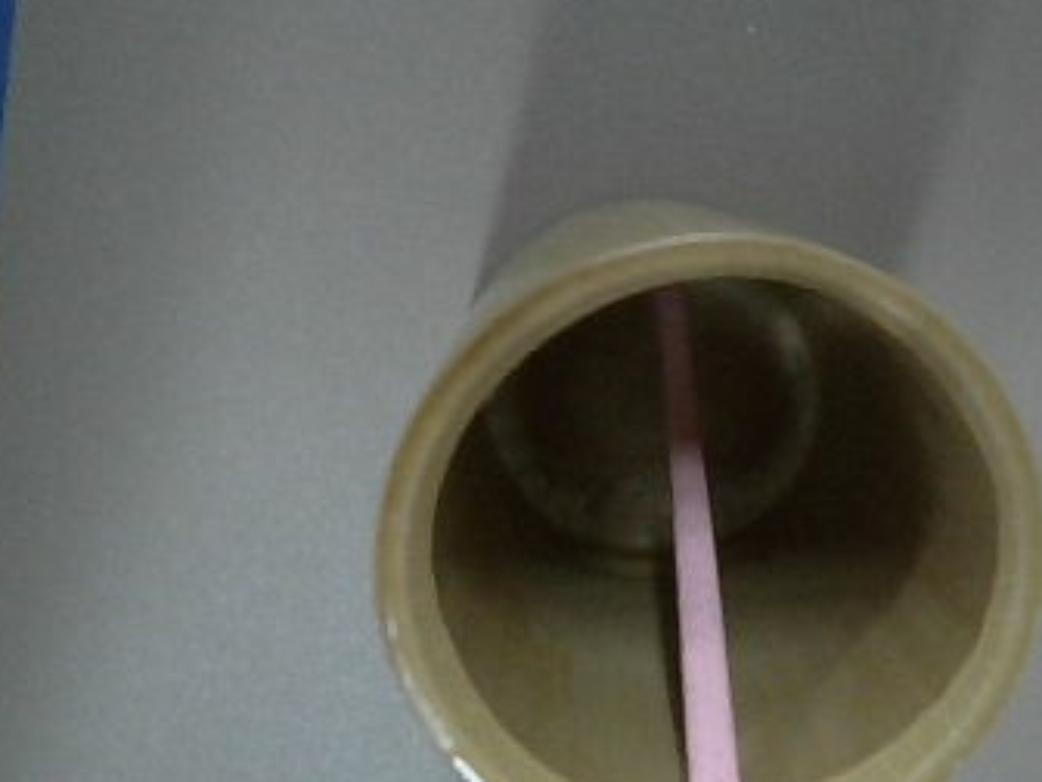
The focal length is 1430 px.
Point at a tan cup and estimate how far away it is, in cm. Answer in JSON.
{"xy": [832, 712], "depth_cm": 20.8}
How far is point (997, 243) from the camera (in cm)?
29.7
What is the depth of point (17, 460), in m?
0.30
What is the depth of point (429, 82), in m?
0.29
